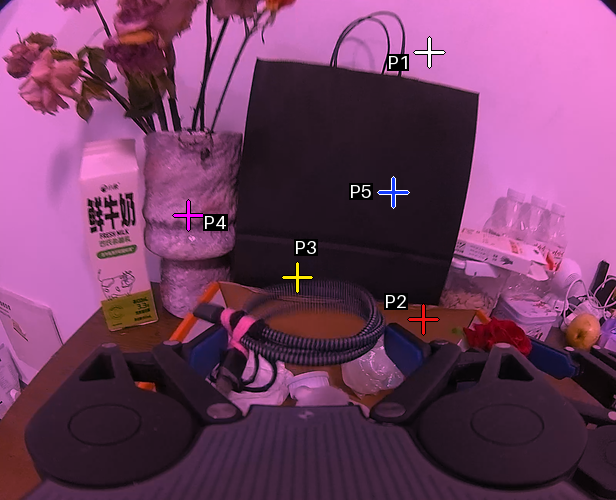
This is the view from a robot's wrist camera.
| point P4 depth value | 11.4 inches |
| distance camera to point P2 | 12.5 inches |
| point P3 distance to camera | 12.9 inches |
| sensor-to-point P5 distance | 11.4 inches |
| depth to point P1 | 12.5 inches |
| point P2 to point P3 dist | 6.2 inches |
